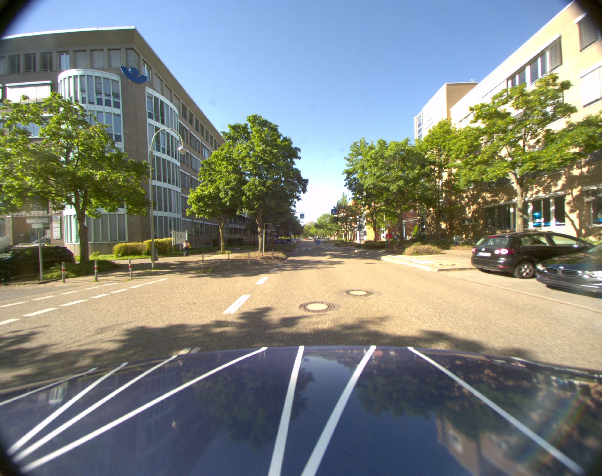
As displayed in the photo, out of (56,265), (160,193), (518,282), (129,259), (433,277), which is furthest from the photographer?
(160,193)

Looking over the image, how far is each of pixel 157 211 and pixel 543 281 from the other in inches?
1207

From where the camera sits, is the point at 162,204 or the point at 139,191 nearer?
the point at 139,191

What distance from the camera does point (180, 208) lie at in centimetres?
2839

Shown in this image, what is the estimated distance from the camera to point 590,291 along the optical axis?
4.83 metres

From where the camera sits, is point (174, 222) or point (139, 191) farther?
point (174, 222)

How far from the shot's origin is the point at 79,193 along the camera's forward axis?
11377mm

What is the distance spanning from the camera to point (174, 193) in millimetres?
27395

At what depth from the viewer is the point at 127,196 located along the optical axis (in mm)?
9898

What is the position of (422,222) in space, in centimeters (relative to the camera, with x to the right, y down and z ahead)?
(1867, -279, 3279)

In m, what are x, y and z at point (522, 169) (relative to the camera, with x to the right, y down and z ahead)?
(11.50, -3.70, 11.03)

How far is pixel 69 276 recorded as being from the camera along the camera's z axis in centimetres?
1042

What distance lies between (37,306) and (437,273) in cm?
1389

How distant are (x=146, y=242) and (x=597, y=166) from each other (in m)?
33.8

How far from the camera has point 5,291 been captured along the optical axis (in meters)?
8.64

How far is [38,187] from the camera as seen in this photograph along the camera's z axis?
36.0ft

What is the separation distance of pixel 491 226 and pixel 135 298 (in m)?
27.9

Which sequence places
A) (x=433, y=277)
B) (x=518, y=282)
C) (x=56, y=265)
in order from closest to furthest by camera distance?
(x=518, y=282)
(x=433, y=277)
(x=56, y=265)

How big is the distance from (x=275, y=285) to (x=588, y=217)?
20.6 m

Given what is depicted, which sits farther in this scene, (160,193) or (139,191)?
(160,193)

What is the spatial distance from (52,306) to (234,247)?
100 feet

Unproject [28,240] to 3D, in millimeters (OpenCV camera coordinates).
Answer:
(-31185, 48, 24132)

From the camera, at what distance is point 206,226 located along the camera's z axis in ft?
125
